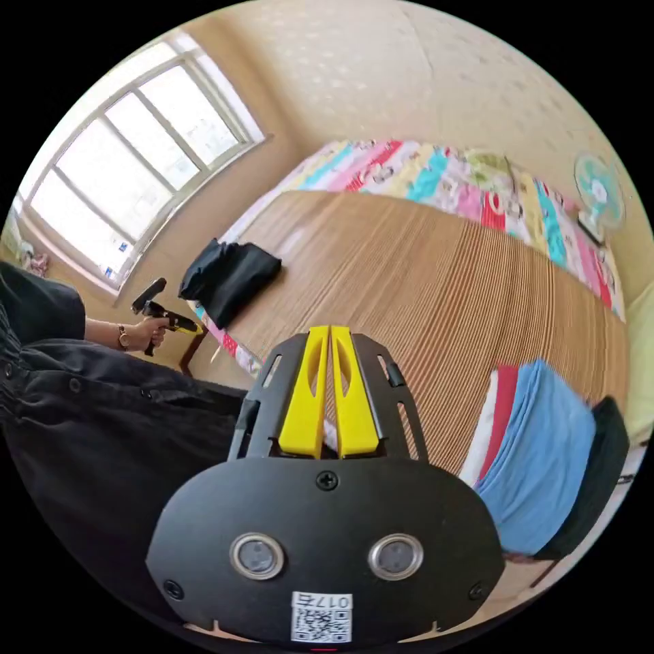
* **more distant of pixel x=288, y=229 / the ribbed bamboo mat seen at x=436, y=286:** Pixel x=288, y=229.
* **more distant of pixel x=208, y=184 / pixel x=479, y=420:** Pixel x=208, y=184.
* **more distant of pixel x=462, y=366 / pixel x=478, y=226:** Pixel x=478, y=226.
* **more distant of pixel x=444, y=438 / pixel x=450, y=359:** Pixel x=450, y=359.
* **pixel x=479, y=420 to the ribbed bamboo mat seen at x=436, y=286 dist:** 14.4 inches.
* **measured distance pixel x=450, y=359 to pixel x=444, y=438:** 7.4 inches.
